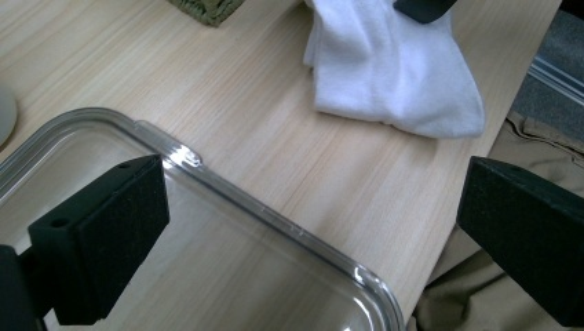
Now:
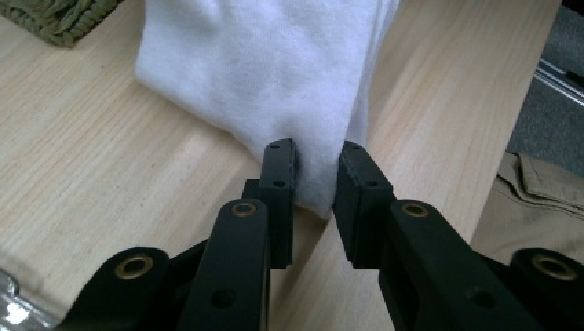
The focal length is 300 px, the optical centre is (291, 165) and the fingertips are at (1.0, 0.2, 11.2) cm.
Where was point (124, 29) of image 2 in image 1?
[248, 17]
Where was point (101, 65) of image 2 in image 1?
[235, 38]
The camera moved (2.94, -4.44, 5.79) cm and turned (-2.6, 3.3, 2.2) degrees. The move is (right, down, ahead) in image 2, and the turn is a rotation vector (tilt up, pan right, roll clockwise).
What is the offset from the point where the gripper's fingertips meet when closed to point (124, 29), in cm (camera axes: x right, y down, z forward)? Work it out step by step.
In image 1: (248, 17)
Lens distortion: small
Corrected for the turn = (248, 17) rotated by (2.6, -3.3, -2.2) degrees = (223, 0)
Parallax in x = 223 - 124 = 99 px
Pixels from centre = 223 - 291 = -68 px
Depth = (focal length · move right - pixels from centre · move ahead) / parallax = (300 · 2.94 - (-68) · 5.79) / 99 = (882 - (-393.72)) / 99 = 1275.72 / 99 = 12.9 cm
Right of the camera = (x - centre x) · depth / focal length = (124 - 291) · 12.9 / 300 = -7.2 cm
Down from the camera = (y - centre y) · depth / focal length = (29 - 165) · 12.9 / 300 = -5.8 cm
Offset = (right, down, depth) - fingertips = (-7.2, -5.8, 12.9) - (1.0, 0.2, 11.2) = (-8.2, -6.0, 1.7) cm
Would closing now pinch that exact spot? no
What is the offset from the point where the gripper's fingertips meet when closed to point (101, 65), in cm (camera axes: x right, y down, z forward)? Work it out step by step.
In image 1: (235, 38)
Lens distortion: small
Corrected for the turn = (235, 38) rotated by (2.6, -3.3, -2.2) degrees = (210, 22)
Parallax in x = 210 - 101 = 109 px
Pixels from centre = 210 - 291 = -81 px
Depth = (focal length · move right - pixels from centre · move ahead) / parallax = (300 · 2.94 - (-81) · 5.79) / 109 = (882 - (-468.99)) / 109 = 1350.99 / 109 = 12.4 cm
Right of the camera ≈ -8.0 cm
Down from the camera ≈ -4.2 cm
Offset = (right, down, depth) - fingertips = (-8.0, -4.2, 12.4) - (1.0, 0.2, 11.2) = (-9.0, -4.4, 1.2) cm
Would closing now pinch that exact spot? no
